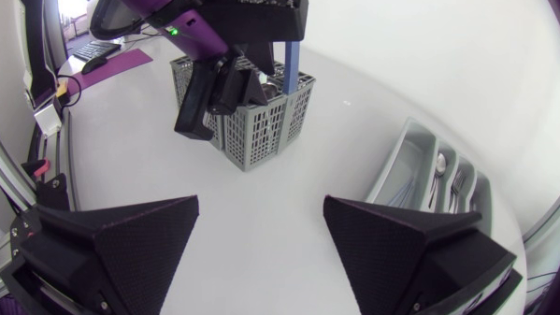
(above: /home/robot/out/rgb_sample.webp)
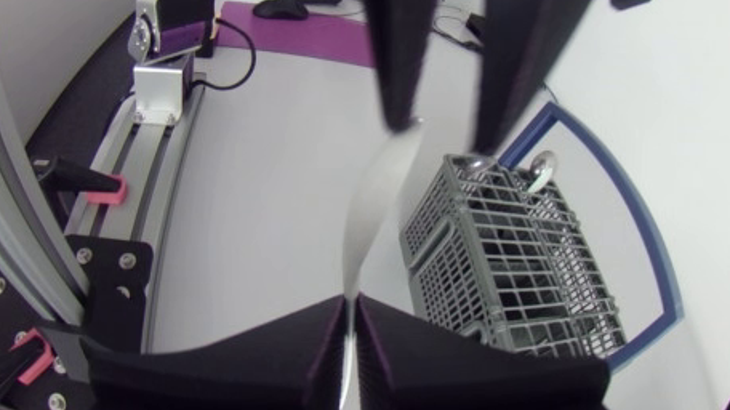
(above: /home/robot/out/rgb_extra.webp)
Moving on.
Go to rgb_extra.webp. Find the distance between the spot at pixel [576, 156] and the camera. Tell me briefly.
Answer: Roughly 749 mm.
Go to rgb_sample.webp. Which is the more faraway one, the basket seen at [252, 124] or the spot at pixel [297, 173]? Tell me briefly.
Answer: It's the spot at pixel [297, 173].
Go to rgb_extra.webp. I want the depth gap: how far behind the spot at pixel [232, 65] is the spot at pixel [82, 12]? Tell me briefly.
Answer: The gap is 963 mm.
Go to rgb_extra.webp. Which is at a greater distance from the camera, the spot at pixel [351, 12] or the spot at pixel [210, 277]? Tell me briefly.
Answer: I'd go with the spot at pixel [351, 12].
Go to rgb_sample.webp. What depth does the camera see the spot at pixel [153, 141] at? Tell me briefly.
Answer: The depth is 338 mm.
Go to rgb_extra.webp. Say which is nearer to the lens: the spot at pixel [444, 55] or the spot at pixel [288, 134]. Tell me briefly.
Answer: The nearer one is the spot at pixel [288, 134].
